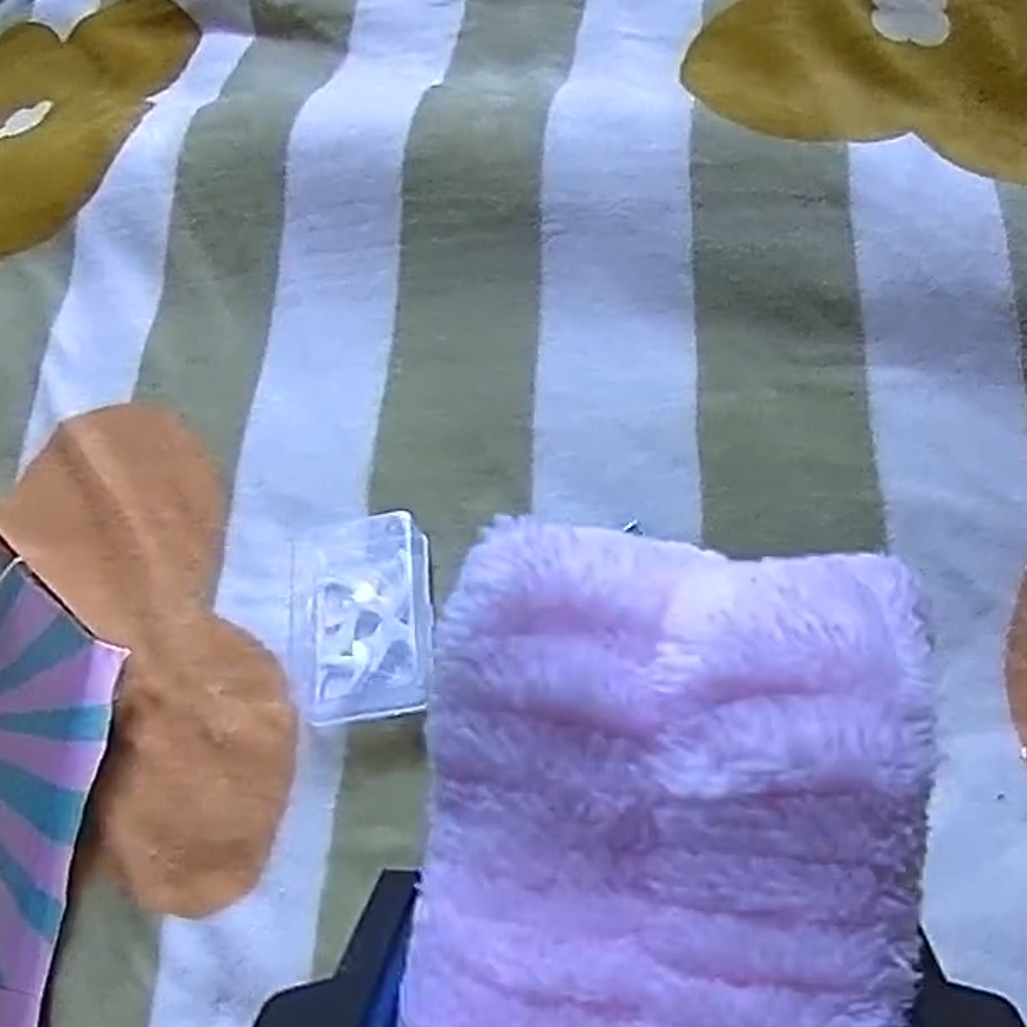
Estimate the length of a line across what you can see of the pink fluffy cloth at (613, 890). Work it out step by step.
Physical size ~ 4.9 cm
Opposite edges: (423, 872), (918, 920)
Size in pixels = sqrt((918 - 423)**2 + (920 - 872)**2) = 497 px
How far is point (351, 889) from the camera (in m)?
0.36
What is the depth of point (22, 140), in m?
0.52
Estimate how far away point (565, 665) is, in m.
0.10
